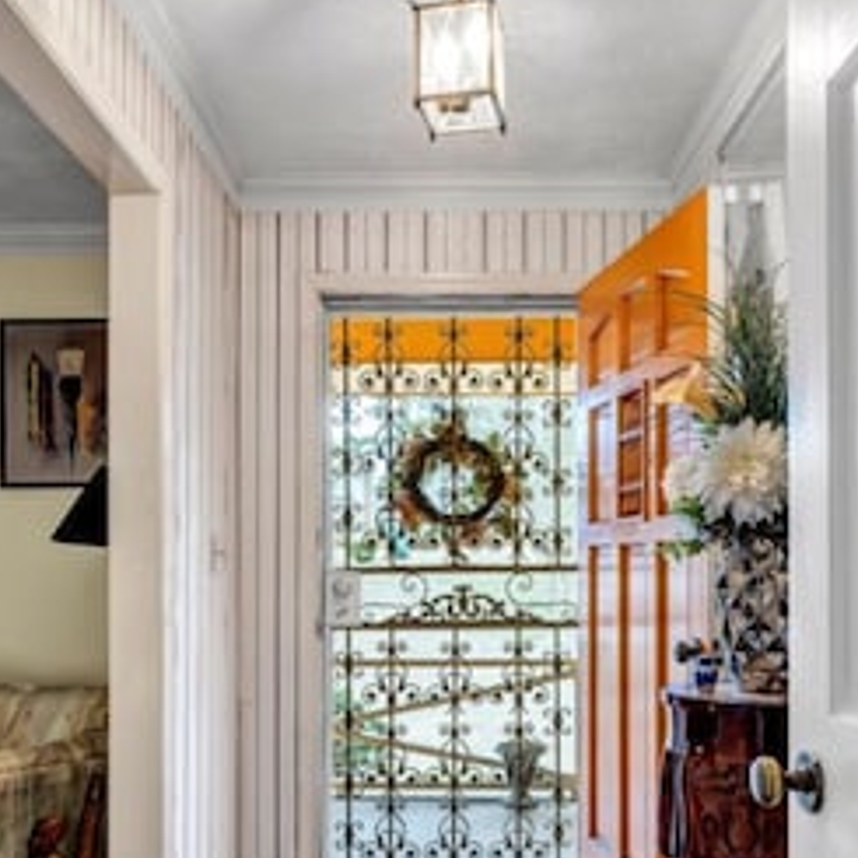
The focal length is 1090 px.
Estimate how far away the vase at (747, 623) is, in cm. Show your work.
Opposite edges: (752, 534), (751, 692)
Actual span ≈ 28.7 cm
Span in pixels = √((752 − 751)² + (692 − 534)²) = 158 px
Distance = focal length × actual span / span in pixels = 1090 × 28.7 / 158 = 198.0 cm
